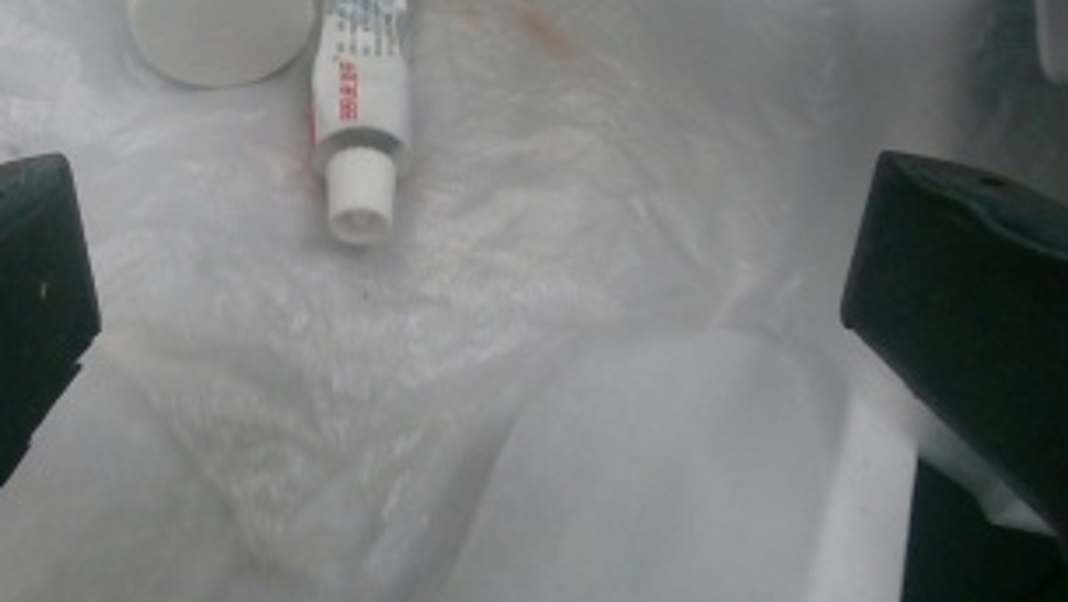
will need to grip the white cap seen at (362, 166), how wide is it
Answer: around 1.4 cm
Tell me how long the white cap seen at (362, 166) is, end to end.
Answer: around 2.1 cm
